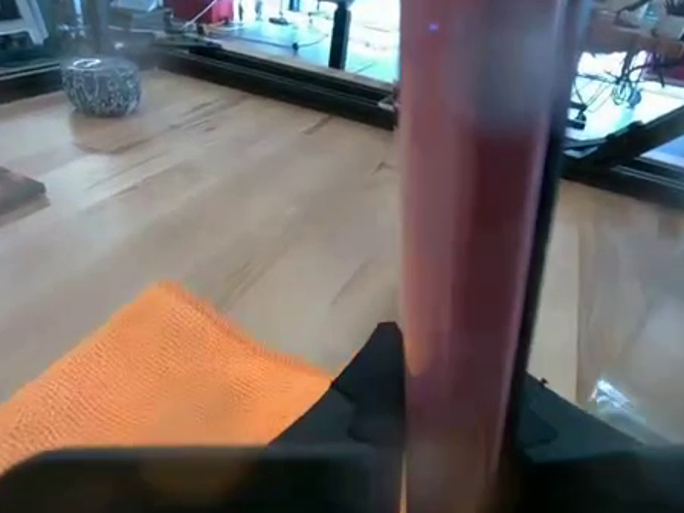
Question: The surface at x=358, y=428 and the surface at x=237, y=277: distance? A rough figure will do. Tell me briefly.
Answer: I'd say 24 cm.

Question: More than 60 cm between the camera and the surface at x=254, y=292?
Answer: nope

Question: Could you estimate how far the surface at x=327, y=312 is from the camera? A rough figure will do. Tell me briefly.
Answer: I'd say 28 cm.

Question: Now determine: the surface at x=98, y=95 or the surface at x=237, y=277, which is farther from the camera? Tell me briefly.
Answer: The surface at x=98, y=95.

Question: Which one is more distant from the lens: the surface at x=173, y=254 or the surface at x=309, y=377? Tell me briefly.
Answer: The surface at x=173, y=254, I'd say.

